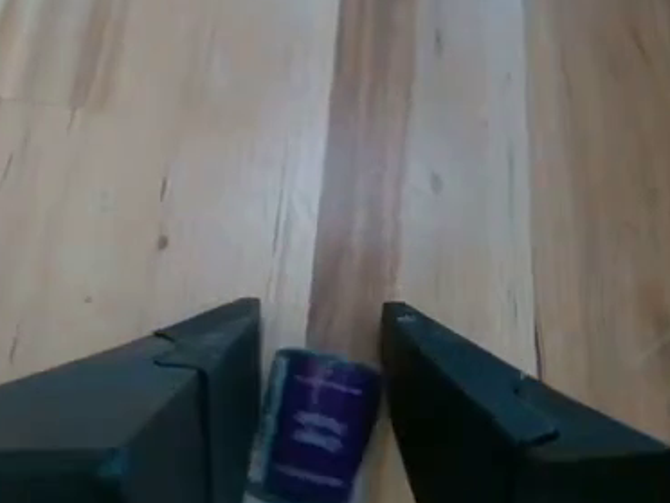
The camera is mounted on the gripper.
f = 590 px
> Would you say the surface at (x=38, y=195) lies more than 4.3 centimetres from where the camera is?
yes
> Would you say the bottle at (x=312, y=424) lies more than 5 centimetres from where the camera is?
yes
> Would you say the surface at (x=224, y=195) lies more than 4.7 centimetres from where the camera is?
yes
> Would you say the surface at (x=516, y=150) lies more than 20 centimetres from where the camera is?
no
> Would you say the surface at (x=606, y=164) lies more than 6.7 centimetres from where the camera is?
yes
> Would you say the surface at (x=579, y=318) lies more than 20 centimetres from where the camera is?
no
